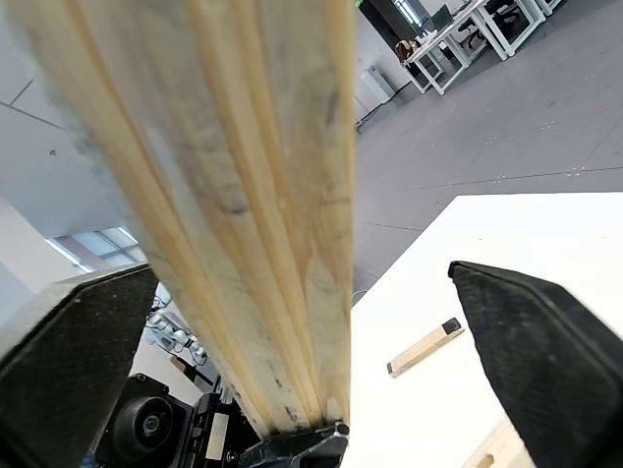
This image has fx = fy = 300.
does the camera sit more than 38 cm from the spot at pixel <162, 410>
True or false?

False

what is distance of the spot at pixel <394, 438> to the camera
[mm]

~387 mm

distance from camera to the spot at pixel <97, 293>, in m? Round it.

~0.07 m

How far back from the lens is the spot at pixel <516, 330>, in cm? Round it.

~6 cm

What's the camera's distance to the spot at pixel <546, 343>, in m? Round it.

~0.06 m

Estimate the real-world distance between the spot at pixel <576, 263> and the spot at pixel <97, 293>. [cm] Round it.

~49 cm

